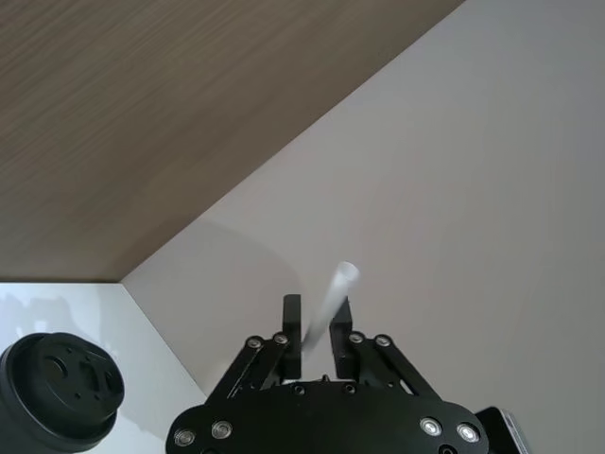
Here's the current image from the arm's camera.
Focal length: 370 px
**Give the depth of the spot at (x=477, y=317) relative to the camera. (in millimetres) Roughly is fine. Return JSON.**
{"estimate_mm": 651}

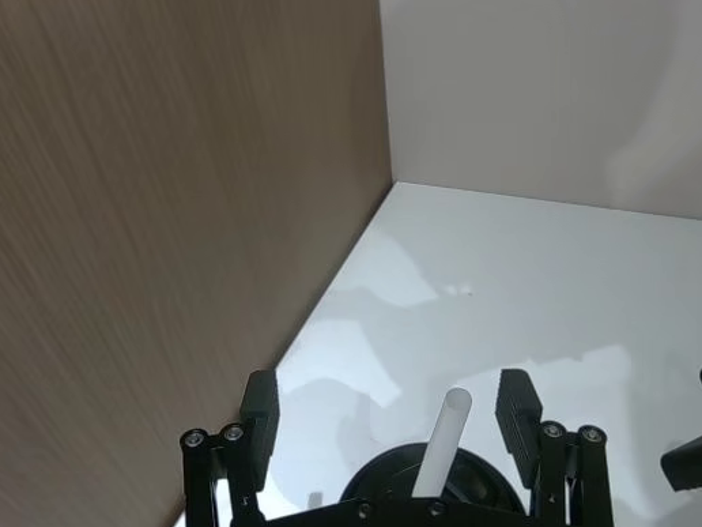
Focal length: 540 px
**Give the depth of the spot at (x=174, y=8) relative to the camera. (in millimetres) Roughly is fine. Return JSON.**
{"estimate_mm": 284}

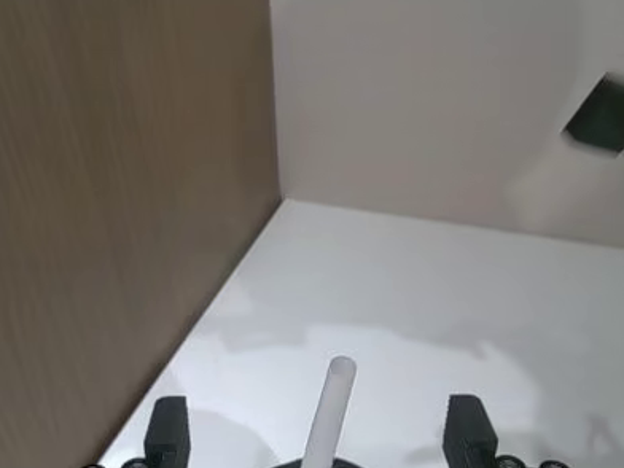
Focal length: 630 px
**Give the depth of the spot at (x=462, y=109) relative to the camera. (in millimetres) Roughly is fine. Return JSON.**
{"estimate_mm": 588}

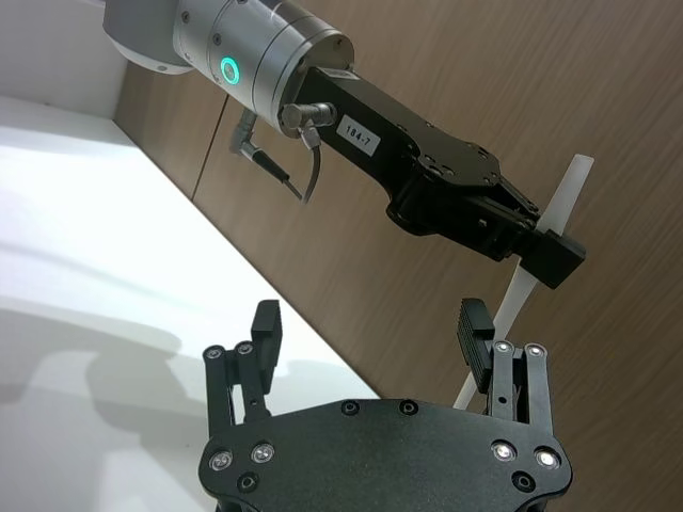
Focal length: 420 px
**Give the depth of the spot at (x=299, y=116) relative to the camera. (in millimetres) Roughly is fine. Return JSON.**
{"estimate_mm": 170}

